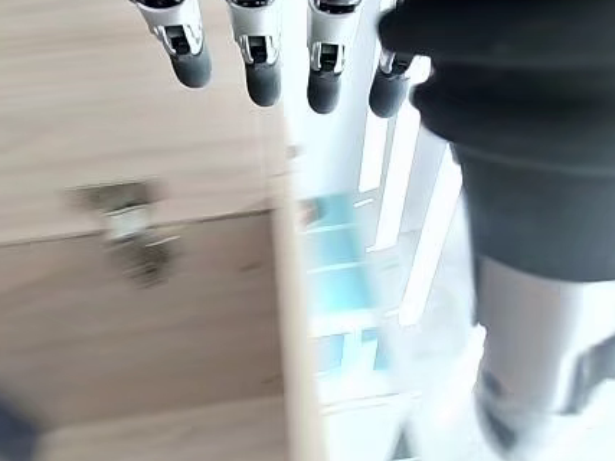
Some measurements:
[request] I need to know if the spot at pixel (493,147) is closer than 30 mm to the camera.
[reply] no
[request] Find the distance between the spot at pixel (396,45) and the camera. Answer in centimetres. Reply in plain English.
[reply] The distance between the lens and the spot at pixel (396,45) is 6 cm.
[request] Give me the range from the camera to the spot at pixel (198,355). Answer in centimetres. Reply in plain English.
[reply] Along the camera's viewing axis, the spot at pixel (198,355) is 42 cm out.
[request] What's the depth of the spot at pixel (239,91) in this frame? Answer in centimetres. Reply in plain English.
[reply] The estimated depth of the spot at pixel (239,91) from the camera is 26 cm.
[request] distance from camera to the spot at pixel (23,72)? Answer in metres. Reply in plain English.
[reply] From the lens, the spot at pixel (23,72) is about 0.24 m away.
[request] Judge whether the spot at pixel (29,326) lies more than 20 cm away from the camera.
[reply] yes
